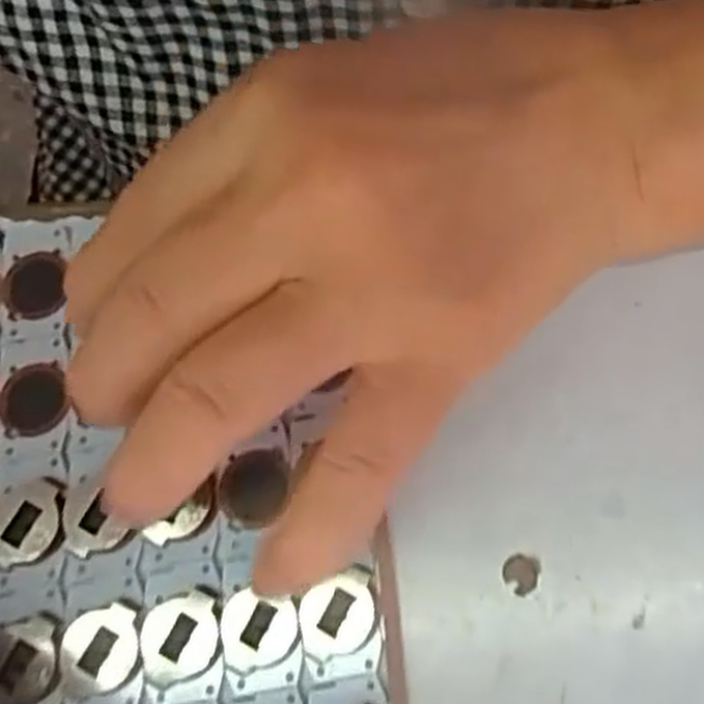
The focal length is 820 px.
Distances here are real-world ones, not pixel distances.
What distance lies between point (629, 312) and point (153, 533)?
0.127 meters

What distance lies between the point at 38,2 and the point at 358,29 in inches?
3.78

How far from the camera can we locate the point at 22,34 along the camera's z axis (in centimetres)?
26.4

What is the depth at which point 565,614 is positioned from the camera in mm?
198

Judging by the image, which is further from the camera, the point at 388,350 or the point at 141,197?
the point at 141,197

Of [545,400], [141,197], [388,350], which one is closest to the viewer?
[388,350]

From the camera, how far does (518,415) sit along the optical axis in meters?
0.205

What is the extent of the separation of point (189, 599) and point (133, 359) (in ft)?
0.219

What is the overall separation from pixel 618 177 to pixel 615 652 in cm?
11.0

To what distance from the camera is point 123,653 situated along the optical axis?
0.211 metres

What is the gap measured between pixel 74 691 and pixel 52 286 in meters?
0.098

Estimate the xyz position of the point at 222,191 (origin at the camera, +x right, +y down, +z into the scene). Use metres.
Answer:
(-0.023, -0.031, 0.161)

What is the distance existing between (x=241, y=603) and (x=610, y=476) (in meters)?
0.091

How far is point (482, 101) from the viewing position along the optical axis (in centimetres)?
15.4

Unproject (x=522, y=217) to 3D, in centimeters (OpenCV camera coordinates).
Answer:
(3.4, -2.7, 15.8)

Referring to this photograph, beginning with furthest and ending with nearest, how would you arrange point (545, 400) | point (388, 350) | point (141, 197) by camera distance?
point (545, 400)
point (141, 197)
point (388, 350)

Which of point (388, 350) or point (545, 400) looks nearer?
point (388, 350)

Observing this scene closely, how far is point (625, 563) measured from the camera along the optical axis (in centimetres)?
19.6

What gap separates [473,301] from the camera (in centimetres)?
16.1

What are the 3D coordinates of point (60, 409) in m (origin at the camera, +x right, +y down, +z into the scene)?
(-0.071, 0.012, 0.228)

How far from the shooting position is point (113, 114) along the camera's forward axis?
279 millimetres

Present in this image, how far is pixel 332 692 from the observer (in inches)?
7.99
